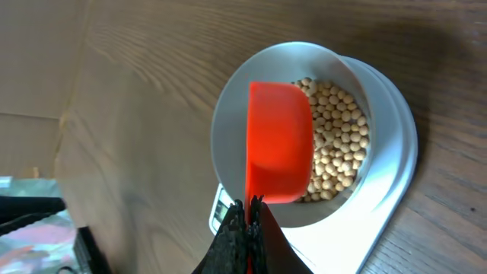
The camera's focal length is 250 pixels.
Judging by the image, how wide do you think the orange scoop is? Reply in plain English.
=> The orange scoop is roughly 2.8 cm across.
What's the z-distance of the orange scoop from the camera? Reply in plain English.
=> The photo places the orange scoop at a depth of 10.3 cm.
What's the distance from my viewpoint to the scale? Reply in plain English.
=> The distance from the camera to the scale comes out to 19.0 cm.
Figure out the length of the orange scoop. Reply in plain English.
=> Judging from the image, the orange scoop is about 5.3 cm long.
